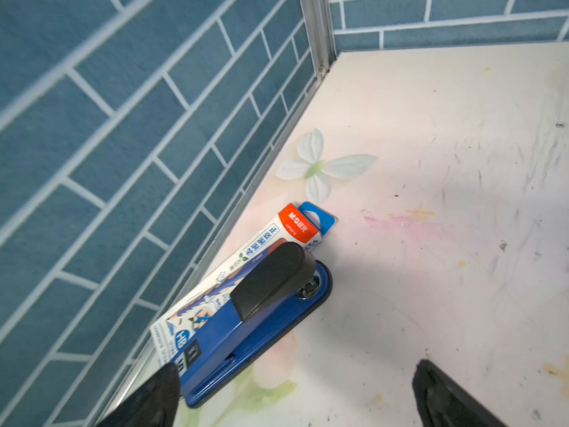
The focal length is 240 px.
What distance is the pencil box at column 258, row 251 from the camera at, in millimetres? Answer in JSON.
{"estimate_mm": 243}
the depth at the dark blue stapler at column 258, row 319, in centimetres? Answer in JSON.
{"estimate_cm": 17.7}
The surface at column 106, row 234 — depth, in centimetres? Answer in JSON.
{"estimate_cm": 23.6}
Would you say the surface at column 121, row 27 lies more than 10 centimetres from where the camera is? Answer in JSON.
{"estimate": true}
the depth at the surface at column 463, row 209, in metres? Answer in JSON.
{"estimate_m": 0.207}
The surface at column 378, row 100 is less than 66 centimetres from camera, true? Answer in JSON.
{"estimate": true}
